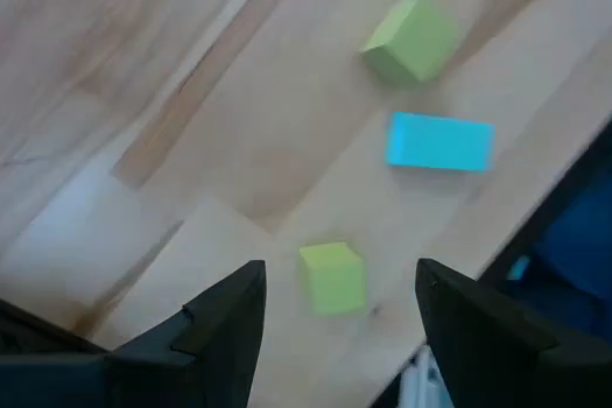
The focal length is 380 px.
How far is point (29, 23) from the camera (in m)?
0.16
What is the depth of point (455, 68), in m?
0.23
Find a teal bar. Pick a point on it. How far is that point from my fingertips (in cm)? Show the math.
Where the fingertips would meet: pixel (346, 279), depth ≈ 11.0 cm
Teal bar: pixel (438, 142), depth ≈ 21.4 cm
Ahead = object depth - fingertip depth = 21.4 - 11.0 = 10.4 cm
Right of the fingertips ≈ 6.2 cm
Down from the fingertips ≈ -5.9 cm
Distance = √(ahead² + right² + down²) = √(10.4² + 6.2² + (-5.9)²) = 13.5 cm
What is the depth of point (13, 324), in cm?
18.7
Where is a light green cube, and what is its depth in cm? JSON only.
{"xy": [332, 278], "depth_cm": 20.3}
